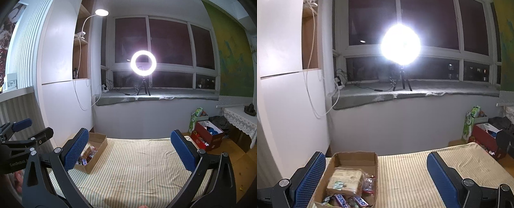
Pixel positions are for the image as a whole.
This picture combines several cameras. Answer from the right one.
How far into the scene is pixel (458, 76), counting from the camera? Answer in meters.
It's about 1.763 m away.
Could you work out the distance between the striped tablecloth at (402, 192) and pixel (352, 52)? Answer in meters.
Roughly 1.464 m in a straight line.
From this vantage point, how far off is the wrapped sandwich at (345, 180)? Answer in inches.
The camera is 13.9 in from the wrapped sandwich at (345, 180).
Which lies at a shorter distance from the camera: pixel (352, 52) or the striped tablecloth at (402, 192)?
the striped tablecloth at (402, 192)
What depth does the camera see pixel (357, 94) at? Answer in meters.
The depth is 0.937 m.
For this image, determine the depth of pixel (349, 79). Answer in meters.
Approximately 1.611 m.
